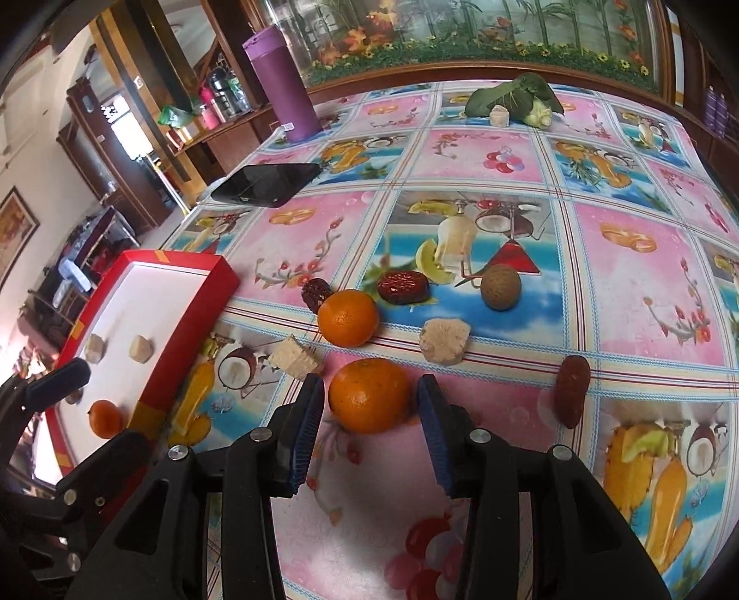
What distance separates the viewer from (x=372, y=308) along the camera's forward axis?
0.138 meters

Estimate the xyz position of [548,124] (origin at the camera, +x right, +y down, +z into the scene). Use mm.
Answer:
(214, -217, 231)

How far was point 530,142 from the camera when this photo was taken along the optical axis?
233mm

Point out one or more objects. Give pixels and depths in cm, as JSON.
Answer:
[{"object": "red date", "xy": [570, 397], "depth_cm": 9.2}, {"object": "purple flask", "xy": [282, 82], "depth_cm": 32.3}, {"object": "black phone", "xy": [267, 184], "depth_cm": 29.4}, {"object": "red-rimmed white tray", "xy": [184, 265], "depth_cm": 23.5}, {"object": "brown round fruit", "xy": [499, 286], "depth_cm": 12.7}, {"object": "orange", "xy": [369, 394], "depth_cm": 10.3}]

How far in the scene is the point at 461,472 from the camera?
64 millimetres

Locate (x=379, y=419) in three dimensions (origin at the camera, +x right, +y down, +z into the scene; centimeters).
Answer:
(0.5, 4.2, 10.3)

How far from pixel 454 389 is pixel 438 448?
0.158ft

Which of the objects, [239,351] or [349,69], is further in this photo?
[349,69]

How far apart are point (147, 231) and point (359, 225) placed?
4.065m

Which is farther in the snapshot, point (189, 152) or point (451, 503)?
point (189, 152)

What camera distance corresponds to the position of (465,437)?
0.244 feet

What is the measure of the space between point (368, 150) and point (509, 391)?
298 mm

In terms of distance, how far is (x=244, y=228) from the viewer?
27.1 centimetres

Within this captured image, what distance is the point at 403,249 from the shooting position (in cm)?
18.4

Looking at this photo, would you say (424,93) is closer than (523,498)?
No

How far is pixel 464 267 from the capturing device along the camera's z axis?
0.161 metres

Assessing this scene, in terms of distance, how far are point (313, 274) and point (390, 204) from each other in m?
0.085

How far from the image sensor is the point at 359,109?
414 mm
